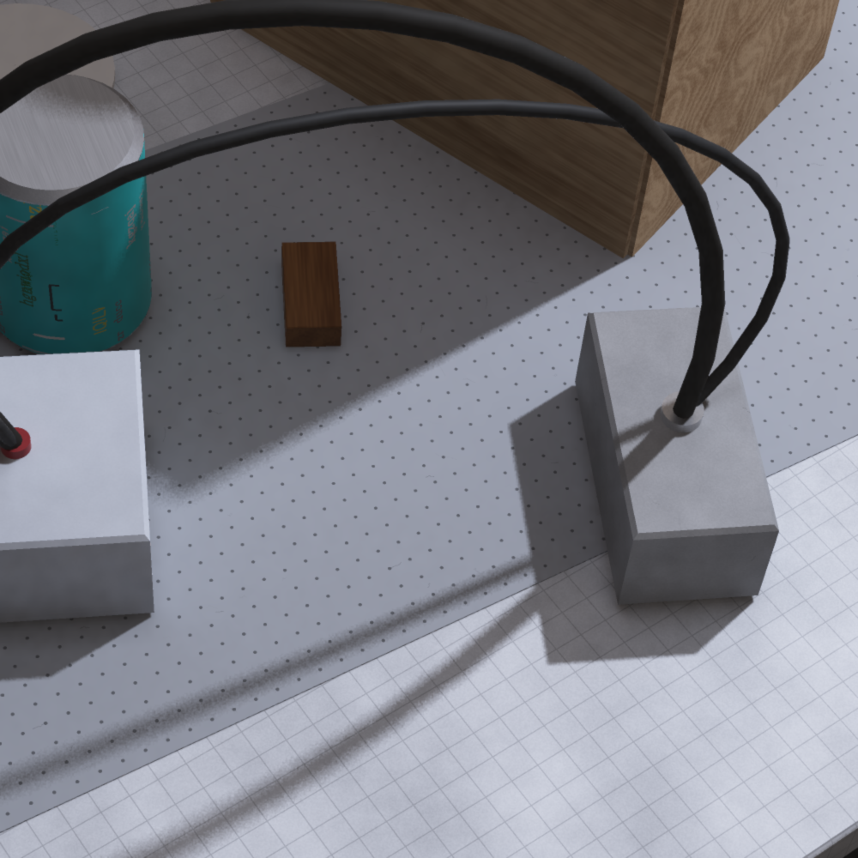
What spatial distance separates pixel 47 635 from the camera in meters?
0.96

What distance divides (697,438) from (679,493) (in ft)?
0.10

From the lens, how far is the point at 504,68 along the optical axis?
106.3cm

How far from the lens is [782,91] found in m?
1.16

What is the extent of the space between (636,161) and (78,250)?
252 millimetres

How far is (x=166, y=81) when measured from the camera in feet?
3.77

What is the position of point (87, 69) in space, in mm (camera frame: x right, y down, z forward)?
(-167, -175, 1144)

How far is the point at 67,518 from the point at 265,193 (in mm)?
244

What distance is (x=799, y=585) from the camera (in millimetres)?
997

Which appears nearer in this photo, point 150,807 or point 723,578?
point 150,807

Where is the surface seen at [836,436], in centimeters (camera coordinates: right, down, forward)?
(18.1, 0.3, 104.4)

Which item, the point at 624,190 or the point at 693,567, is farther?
the point at 624,190

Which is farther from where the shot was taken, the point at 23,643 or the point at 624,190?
the point at 624,190

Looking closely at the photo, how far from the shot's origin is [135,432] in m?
0.95

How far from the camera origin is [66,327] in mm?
1020

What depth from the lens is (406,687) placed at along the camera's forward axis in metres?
0.95

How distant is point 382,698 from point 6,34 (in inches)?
16.19

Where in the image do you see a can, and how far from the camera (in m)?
(91, 245), 0.982 m
